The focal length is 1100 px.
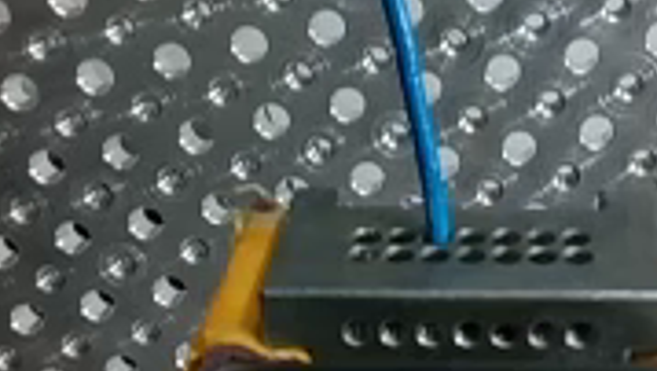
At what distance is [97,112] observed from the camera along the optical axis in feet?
0.975

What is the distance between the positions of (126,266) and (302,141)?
2.36 inches

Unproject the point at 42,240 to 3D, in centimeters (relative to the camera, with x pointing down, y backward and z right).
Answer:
(1.5, -31.0, -7.6)

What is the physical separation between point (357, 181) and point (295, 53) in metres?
0.038

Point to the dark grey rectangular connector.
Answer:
[460, 262]

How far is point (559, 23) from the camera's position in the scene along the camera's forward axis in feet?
0.960

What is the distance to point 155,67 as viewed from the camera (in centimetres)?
29.3

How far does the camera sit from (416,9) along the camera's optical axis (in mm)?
295

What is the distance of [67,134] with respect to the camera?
11.85 inches

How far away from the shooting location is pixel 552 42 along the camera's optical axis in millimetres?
295

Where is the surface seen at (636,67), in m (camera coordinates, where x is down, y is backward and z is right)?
(-0.032, -0.294, 0.084)

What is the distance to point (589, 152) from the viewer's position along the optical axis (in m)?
0.303

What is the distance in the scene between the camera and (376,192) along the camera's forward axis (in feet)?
0.979

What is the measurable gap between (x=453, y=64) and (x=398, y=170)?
0.109ft
